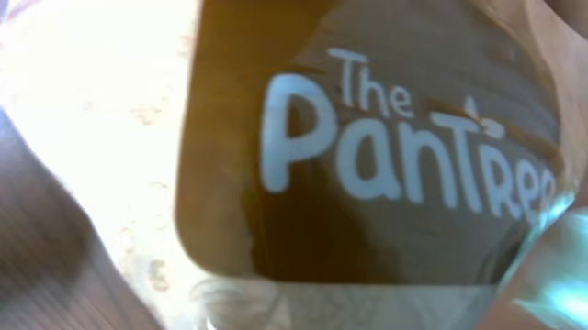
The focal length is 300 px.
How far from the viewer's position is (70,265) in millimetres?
150

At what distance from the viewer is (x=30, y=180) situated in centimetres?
12.9

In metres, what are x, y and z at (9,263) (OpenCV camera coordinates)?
(-0.140, 0.048, 0.145)

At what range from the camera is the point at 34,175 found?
128 millimetres

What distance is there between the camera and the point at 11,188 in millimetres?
129

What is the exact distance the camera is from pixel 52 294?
0.156m

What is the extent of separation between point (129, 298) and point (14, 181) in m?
0.081

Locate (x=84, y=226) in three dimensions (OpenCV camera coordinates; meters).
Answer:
(-0.102, 0.030, 0.142)

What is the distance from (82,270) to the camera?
0.152 metres

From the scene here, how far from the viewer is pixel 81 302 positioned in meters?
0.160

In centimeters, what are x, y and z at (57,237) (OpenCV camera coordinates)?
(-11.5, 3.5, 14.2)

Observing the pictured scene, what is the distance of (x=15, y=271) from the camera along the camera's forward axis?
147 millimetres

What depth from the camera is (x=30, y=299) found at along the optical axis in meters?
0.155
